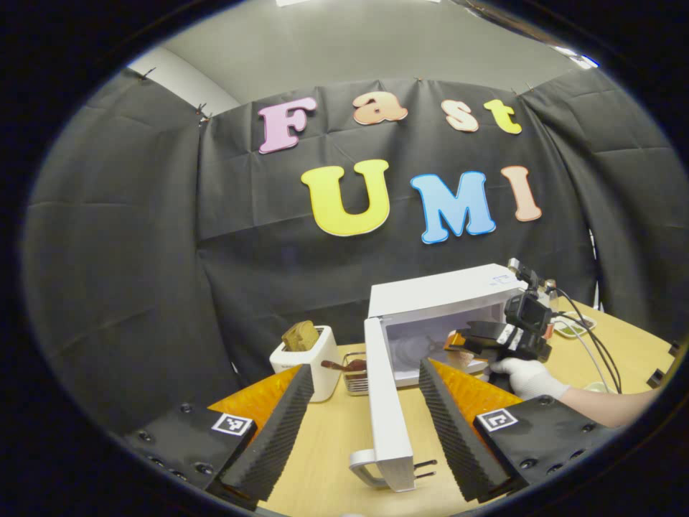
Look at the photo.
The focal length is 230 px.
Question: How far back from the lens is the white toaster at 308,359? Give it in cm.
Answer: The white toaster at 308,359 lies at roughly 49 cm from the camera.

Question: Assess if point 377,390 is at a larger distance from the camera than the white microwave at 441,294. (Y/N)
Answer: N

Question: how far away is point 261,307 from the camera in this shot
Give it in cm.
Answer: Looking through the camera, point 261,307 is about 87 cm away.

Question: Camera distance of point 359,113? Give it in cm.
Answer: Relative to the camera, point 359,113 sits at a depth of 91 cm.

